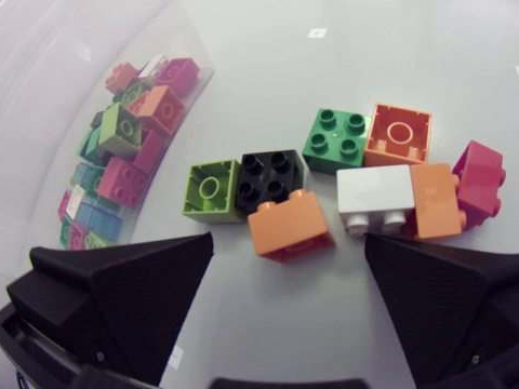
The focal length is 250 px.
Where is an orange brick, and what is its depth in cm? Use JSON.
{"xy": [289, 220], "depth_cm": 10.1}
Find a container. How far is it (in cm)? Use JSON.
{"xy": [185, 44], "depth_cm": 17.1}
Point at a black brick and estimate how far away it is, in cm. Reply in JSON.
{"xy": [268, 178], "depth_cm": 12.8}
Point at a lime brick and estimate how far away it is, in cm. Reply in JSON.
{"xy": [213, 188], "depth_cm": 14.0}
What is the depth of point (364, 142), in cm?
11.9
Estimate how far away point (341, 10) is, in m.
0.210
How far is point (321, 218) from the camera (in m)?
0.098
